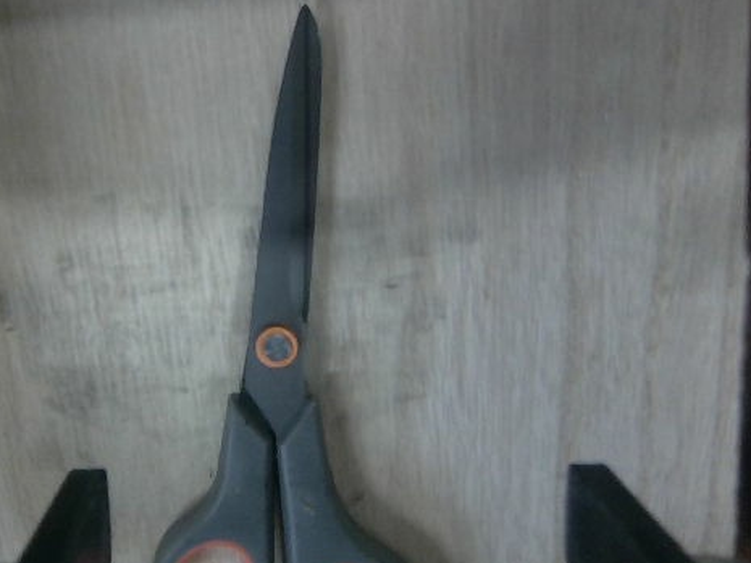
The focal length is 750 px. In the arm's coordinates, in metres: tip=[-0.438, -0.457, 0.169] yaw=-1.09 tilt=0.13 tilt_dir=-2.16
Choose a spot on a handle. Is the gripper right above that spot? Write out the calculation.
Handle: at (233, 518)
Where the gripper would land: (317, 415)
Error right in the picture ≈ -0.022 m
Error up in the picture ≈ -0.029 m
Picture right, in the arm's axes = (cos(yaw), sin(yaw)) = (cos(-1.09), sin(-1.09)) = (0.462, -0.887)
Picture up, in the arm's axes = (-sin(yaw), cos(yaw)) = (0.887, 0.462)
Move = error right · picture right + error up · picture up = -0.022 · (0.462, -0.887) + (-0.029) · (0.887, 0.462) = (-0.036, 0.006) m
New position = tip + move = (-0.438, -0.457) + (-0.036, 0.006) = (-0.474, -0.451) m
Length of the move = √((-0.036)² + 0.006²) = 0.036 m
Lined up (within 0.02 m)? 0.036 ≥ 0.02, so no
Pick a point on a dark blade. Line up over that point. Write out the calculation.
Dark blade: at (288, 225)
Where the gripper would land: (317, 415)
Error right in the picture ≈ -0.006 m
Error up in the picture ≈ 0.049 m
Picture right, in the arm's axes = (cos(yaw), sin(yaw)) = (cos(-1.09), sin(-1.09)) = (0.462, -0.887)
Picture up, in the arm's axes = (-sin(yaw), cos(yaw)) = (0.887, 0.462)
Move = error right · picture right + error up · picture up = -0.006 · (0.462, -0.887) + 0.049 · (0.887, 0.462) = (0.041, 0.028) m
New position = tip + move = (-0.438, -0.457) + (0.041, 0.028) = (-0.397, -0.429) m
Length of the move = √(0.041² + 0.028²) = 0.050 m
Lined up before the move (within 0.02 m)? 0.050 ≥ 0.02, so no
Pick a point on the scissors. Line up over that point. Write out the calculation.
Scissors: at (273, 467)
Where the gripper would land: (317, 415)
Error right in the picture ≈ -0.011 m
Error up in the picture ≈ -0.015 m
Picture right, in the arm's axes = (cos(yaw), sin(yaw)) = (cos(-1.09), sin(-1.09)) = (0.462, -0.887)
Picture up, in the arm's axes = (-sin(yaw), cos(yaw)) = (0.887, 0.462)
Move = error right · picture right + error up · picture up = -0.011 · (0.462, -0.887) + (-0.015) · (0.887, 0.462) = (-0.018, 0.003) m
New position = tip + move = (-0.438, -0.457) + (-0.018, 0.003) = (-0.456, -0.454) m
Length of the move = √((-0.018)² + 0.003²) = 0.018 m
Lined up before the move (within 0.02 m)? 0.018 < 0.02, so yes
